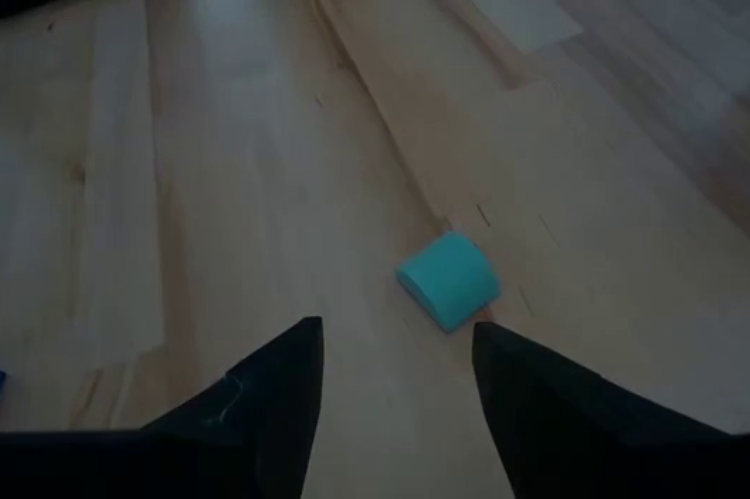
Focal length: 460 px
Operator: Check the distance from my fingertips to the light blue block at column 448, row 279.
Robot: approx. 3.2 in
